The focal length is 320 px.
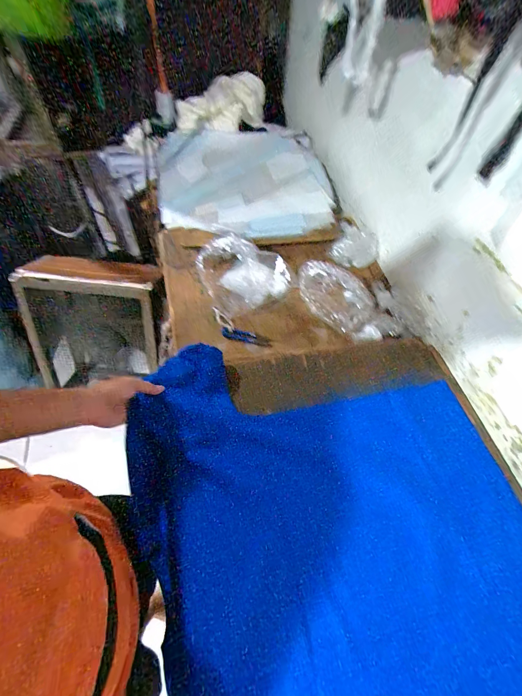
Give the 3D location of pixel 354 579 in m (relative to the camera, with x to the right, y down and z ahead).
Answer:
(0.161, 0.398, 0.554)

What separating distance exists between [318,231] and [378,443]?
613 mm

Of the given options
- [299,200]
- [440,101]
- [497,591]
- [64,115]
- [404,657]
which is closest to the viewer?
[404,657]

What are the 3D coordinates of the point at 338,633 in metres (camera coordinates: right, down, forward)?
(0.124, 0.454, 0.511)

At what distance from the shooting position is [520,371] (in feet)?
1.94

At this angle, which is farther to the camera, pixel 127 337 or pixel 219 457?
pixel 127 337

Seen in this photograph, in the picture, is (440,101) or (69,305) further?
(69,305)

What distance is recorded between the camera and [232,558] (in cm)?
57.5

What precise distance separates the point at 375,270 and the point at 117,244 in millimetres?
1487

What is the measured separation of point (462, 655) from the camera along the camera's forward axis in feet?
1.57

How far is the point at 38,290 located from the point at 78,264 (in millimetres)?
160

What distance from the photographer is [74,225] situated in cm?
151.5

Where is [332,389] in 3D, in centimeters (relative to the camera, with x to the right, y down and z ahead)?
(15.0, 8.8, 67.8)

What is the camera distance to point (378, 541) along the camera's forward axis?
58.2 cm

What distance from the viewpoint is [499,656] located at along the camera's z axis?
48.0 cm

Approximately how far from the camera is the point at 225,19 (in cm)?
78.4

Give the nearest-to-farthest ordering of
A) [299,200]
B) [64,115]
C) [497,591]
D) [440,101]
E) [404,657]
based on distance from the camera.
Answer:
[404,657]
[497,591]
[440,101]
[299,200]
[64,115]

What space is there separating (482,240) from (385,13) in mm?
485

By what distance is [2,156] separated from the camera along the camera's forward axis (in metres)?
1.24

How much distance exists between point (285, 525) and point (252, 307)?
49.6 cm

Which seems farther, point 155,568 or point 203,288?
point 203,288

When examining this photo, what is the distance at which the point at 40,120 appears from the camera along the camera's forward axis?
3.821 ft

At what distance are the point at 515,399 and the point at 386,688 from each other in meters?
0.51
